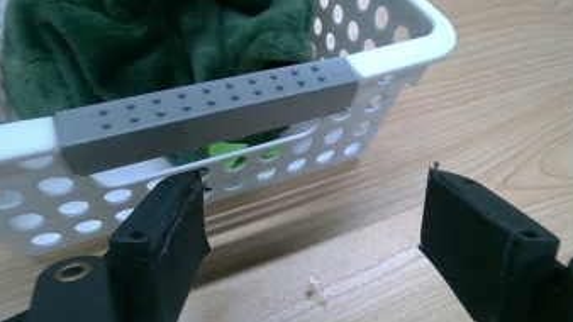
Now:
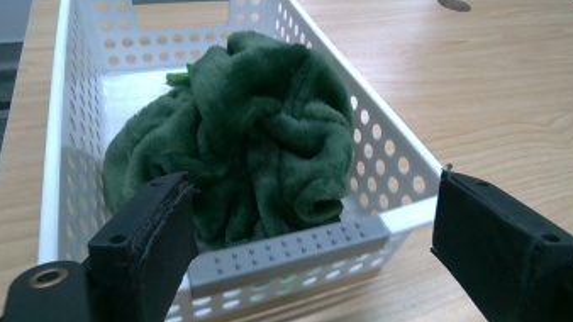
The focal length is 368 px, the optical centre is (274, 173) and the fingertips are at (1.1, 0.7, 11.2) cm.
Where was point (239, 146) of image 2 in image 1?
[162, 2]
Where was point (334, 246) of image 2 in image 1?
[281, 93]
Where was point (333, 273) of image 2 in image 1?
[296, 163]
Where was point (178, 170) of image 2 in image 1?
[74, 27]
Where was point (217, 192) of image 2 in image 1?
[142, 67]
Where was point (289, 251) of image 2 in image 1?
[213, 100]
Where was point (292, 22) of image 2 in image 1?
out of view
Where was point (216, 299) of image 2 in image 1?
[136, 190]
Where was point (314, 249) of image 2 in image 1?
[251, 97]
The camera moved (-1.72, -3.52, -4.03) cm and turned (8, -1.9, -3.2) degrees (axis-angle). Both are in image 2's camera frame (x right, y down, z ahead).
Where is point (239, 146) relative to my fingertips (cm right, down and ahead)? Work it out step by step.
Match in image 1: (162, 2)
Lens distortion: small
With the camera's turn undone = (162, 2) rotated by (-8, 1.9, 3.2) degrees = (188, 57)
Shift in y = 57 - 146 = -89 px
Pixels from centre = 57 - 173 = -116 px
Depth = (focal length * move down - pixels from centre * move ahead) / shift = (368 * (-3.52) - (-116) * (-4.03)) / (-89) = (-1295.36 - 467.48) / (-89) = -1762.84 / (-89) = 19.8 cm
Right of the camera = (x - centre x) * depth / focal length = (239 - 274) * 19.8 / 368 = -1.9 cm
Down from the camera = (y - centre y) * depth / focal length = (146 - 173) * 19.8 / 368 = -1.5 cm
From the fingertips = (right, down, depth) - fingertips = (-1.9, -1.5, 19.8) - (1.1, 0.7, 11.2) = (-3.0, -2.2, 8.6) cm
Would the fingertips close on that exact spot? no
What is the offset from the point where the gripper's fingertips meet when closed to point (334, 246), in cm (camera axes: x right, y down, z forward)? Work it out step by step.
Match in image 1: (281, 93)
Lens distortion: small
With the camera's turn undone = (281, 93) rotated by (-8, 1.9, 3.2) degrees = (296, 146)
Shift in y = 146 - 246 = -100 px
Pixels from centre = 146 - 173 = -27 px
Depth = (focal length * move down - pixels from centre * move ahead) / shift = (368 * (-3.52) - (-27) * (-4.03)) / (-100) = (-1295.36 - 108.81) / (-100) = -1404.17 / (-100) = 14.0 cm
Right of the camera = (x - centre x) * depth / focal length = (334 - 274) * 14.0 / 368 = 2.3 cm
Down from the camera = (y - centre y) * depth / focal length = (246 - 173) * 14.0 / 368 = 2.8 cm
From the fingertips = (right, down, depth) - fingertips = (2.3, 2.8, 14.0) - (1.1, 0.7, 11.2) = (1.2, 2.1, 2.8) cm
Would the fingertips close on that exact spot? no
